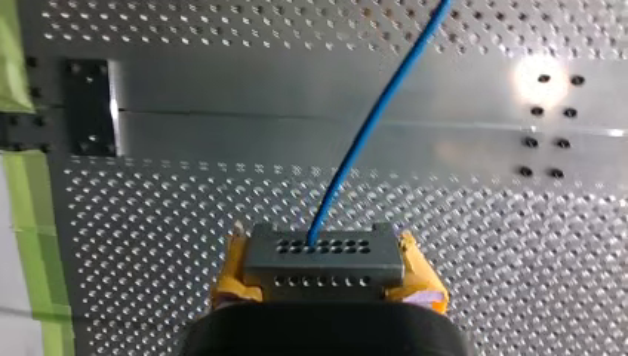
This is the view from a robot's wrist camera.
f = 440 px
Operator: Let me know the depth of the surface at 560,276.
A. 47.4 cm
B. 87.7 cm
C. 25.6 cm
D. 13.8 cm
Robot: A. 47.4 cm
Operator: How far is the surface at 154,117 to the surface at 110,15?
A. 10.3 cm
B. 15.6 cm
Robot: A. 10.3 cm
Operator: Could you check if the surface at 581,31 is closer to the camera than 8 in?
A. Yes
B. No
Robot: B. No
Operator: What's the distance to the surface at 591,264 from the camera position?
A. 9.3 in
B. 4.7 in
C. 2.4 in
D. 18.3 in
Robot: D. 18.3 in
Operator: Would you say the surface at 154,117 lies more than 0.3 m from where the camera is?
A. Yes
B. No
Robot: A. Yes
